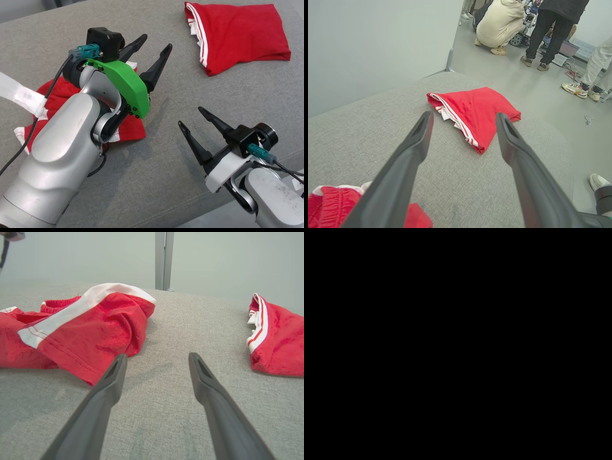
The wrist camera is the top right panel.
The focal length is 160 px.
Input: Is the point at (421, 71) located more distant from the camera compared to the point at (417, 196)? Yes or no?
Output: Yes.
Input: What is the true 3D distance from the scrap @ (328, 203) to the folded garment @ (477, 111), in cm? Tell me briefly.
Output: Somewhere around 29.0 cm.
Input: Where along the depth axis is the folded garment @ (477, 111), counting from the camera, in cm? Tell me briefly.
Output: Roughly 36.2 cm from the viewpoint.
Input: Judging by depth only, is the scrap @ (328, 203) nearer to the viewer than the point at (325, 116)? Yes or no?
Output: Yes.
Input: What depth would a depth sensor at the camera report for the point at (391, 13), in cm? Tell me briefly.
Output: I'd say 55.3 cm.
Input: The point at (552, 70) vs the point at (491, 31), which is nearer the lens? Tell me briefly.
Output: The point at (491, 31), I think.
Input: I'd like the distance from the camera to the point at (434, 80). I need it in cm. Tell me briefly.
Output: I'd say 47.3 cm.
